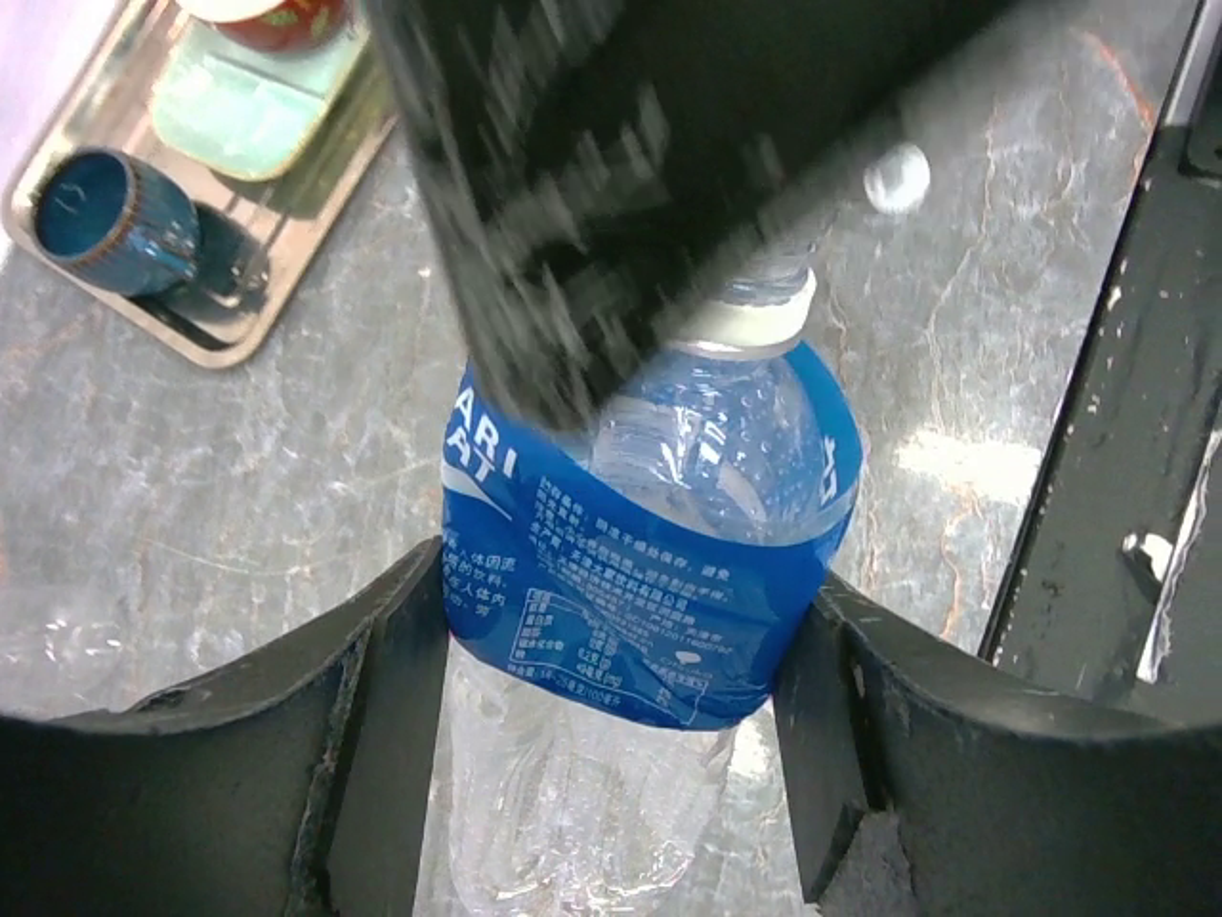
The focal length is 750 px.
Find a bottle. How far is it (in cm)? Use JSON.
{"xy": [634, 564], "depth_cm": 10.4}
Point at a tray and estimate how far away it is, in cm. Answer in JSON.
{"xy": [264, 228], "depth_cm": 49.9}
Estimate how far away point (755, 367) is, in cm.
10.1
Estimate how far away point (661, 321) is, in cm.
7.1
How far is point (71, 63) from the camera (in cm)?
57.5
